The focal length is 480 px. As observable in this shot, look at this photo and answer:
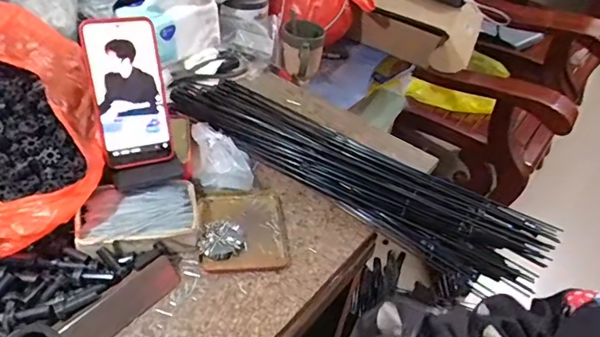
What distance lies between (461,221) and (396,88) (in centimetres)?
80.6

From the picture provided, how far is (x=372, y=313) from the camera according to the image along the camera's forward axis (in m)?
0.36

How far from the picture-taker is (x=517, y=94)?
127.7 centimetres

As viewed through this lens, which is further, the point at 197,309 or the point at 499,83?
the point at 499,83

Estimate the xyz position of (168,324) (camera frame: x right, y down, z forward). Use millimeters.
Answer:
(-133, 158, 481)

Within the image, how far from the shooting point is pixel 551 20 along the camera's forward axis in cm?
154.7

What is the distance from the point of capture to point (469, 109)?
1.69 metres

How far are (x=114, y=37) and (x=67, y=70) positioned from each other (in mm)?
72

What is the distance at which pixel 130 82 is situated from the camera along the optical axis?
0.54m

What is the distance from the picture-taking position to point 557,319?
14.28 inches

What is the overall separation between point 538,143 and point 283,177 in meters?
1.19

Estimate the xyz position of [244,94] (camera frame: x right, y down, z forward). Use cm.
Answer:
(-9.0, -11.9, 76.6)

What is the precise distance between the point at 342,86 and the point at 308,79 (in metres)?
0.10

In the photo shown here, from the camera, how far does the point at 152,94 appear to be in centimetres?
54.9

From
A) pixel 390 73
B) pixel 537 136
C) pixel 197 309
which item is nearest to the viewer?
pixel 197 309

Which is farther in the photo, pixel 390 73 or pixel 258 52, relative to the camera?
pixel 390 73

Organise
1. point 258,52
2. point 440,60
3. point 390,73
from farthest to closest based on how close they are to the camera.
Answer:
point 390,73
point 440,60
point 258,52

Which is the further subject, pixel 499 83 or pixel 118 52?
pixel 499 83

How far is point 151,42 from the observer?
54.0 cm

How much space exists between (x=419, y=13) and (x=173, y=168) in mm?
806

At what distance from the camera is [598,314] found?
1.099 feet

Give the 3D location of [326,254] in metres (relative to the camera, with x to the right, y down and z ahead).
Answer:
(0.033, 0.105, 0.577)

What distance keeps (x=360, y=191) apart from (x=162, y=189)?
9.89 inches
